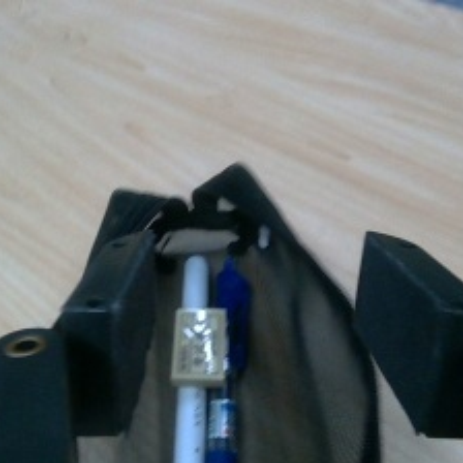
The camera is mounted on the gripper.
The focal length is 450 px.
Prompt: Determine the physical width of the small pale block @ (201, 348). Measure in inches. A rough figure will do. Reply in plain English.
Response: The small pale block @ (201, 348) measures 1 inch across.

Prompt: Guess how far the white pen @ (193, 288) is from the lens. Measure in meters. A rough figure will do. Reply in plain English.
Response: Seen from the camera, the white pen @ (193, 288) lies at a depth of 0.22 meters.

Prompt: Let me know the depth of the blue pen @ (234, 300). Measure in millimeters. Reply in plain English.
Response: Along the camera's viewing axis, the blue pen @ (234, 300) is 220 millimeters out.

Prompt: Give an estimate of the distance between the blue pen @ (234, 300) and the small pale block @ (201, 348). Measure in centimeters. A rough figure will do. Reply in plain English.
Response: Taking depth into account, the blue pen @ (234, 300) and the small pale block @ (201, 348) are 3 centimeters apart.

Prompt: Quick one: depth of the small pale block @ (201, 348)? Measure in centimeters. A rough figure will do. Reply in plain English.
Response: Along the camera's viewing axis, the small pale block @ (201, 348) is 20 centimeters out.

